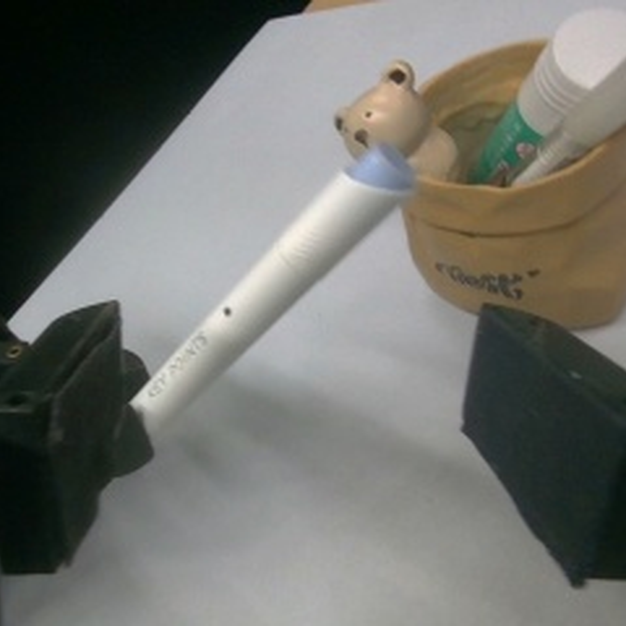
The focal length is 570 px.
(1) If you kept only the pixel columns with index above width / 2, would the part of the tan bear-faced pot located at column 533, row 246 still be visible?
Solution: Yes
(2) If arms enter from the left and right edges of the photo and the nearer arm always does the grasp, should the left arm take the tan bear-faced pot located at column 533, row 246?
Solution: No
